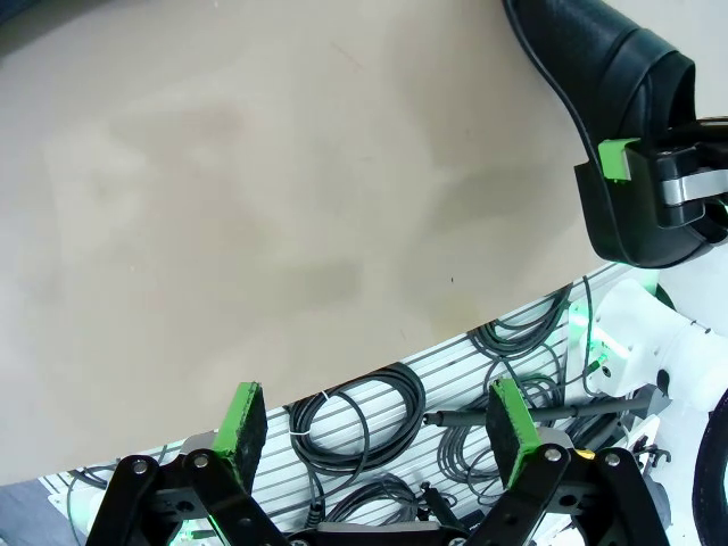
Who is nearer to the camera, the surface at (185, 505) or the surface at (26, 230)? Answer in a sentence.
Measured from the camera, the closer of the surface at (185, 505) and the surface at (26, 230) is the surface at (185, 505).
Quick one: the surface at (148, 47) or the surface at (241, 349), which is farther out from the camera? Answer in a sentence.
In terms of distance to the camera, between the surface at (241, 349) and the surface at (148, 47) the larger belongs to the surface at (241, 349).
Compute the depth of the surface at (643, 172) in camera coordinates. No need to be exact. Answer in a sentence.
Judging by eye, the surface at (643, 172) is 14 centimetres from the camera.
